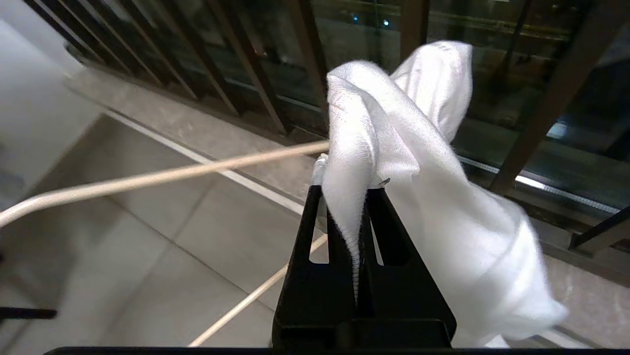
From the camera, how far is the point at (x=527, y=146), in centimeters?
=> 33.3 centimeters
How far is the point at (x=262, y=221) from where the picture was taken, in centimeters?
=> 92.7 centimeters
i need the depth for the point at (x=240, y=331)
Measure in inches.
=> 31.8 inches
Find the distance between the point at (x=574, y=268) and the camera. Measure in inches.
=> 18.0 inches
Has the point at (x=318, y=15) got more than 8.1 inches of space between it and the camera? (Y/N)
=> Y
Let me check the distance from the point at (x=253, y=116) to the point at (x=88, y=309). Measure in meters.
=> 0.811 meters
